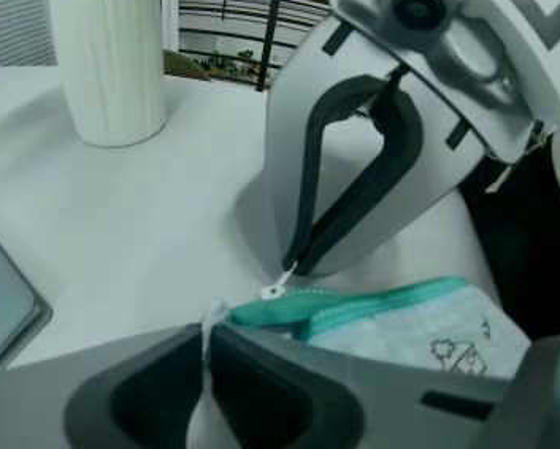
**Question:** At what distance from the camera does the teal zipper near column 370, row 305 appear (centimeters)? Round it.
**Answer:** 12

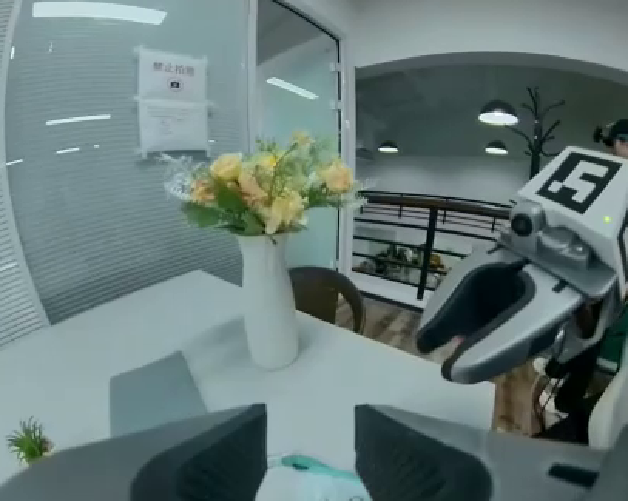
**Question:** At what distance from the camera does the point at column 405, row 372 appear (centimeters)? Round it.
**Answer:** 35

